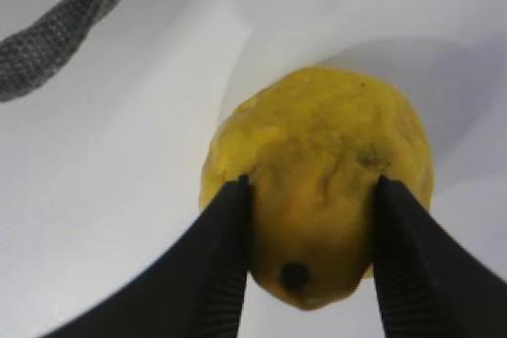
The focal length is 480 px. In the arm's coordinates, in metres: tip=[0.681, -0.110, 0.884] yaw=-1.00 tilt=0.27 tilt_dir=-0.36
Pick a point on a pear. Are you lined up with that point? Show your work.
Pear: at (318, 174)
Going straight down, the gripper lands at: (310, 213)
Offset right in the image ≈ 0.000 m
Offset up in the image ≈ 0.012 m
Image right, in the arm's axes = (cos(yaw), sin(yaw)) = (cos(-1.00), sin(-1.00)) = (0.540, -0.841)
Image up, in the arm's axes = (-sin(yaw), cos(yaw)) = (0.841, 0.540)
Move = offset right · image right + offset up · image up = 0.000 · (0.540, -0.841) + 0.012 · (0.841, 0.540) = (0.010, 0.006) m
Goal = tip + move = (0.681, -0.110) + (0.010, 0.006) = (0.691, -0.104) m
Distance to move = √(0.010² + 0.006²) = 0.012 m
Lined up (within 0.02 m)? 0.012 < 0.02, so yes
